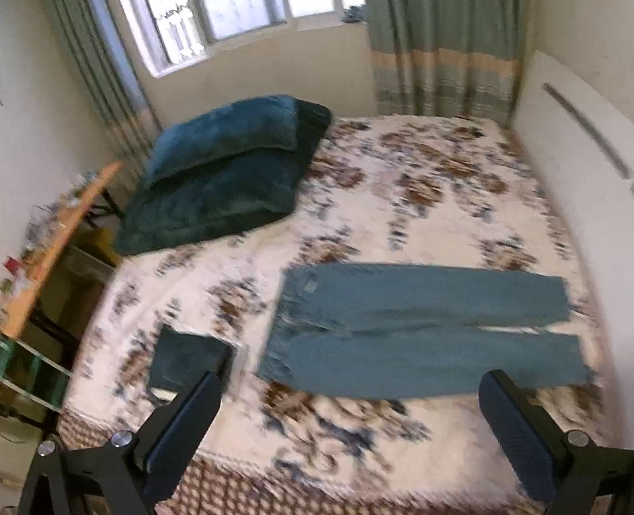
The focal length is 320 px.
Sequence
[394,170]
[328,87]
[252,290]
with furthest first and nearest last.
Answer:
[328,87] > [394,170] > [252,290]

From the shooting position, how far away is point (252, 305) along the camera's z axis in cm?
88.5

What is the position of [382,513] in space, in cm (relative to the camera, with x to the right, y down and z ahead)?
(11.8, 51.4, 47.1)

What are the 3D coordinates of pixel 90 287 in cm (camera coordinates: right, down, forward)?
(-141.4, 15.6, 158.3)

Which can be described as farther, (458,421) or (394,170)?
(394,170)

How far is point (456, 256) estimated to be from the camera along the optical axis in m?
0.84

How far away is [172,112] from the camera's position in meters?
1.75

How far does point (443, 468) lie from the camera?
507 mm

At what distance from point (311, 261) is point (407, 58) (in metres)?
1.10

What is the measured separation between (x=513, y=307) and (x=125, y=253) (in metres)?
1.46

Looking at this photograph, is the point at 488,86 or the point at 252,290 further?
the point at 488,86

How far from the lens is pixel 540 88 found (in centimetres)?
96.6

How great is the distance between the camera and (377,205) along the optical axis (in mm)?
1030

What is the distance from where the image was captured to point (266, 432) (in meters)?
0.64

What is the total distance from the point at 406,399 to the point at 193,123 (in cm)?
127.0

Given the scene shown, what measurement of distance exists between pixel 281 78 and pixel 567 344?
67.96 inches

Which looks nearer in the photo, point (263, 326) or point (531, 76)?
point (263, 326)

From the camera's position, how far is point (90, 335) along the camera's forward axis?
0.97 metres

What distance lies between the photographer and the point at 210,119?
1.15 metres

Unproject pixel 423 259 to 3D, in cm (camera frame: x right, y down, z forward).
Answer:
(30.1, 0.3, 86.0)

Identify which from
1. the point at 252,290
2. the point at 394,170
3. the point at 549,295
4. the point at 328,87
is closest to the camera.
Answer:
the point at 549,295

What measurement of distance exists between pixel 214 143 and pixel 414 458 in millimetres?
1169

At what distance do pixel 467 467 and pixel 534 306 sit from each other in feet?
1.48
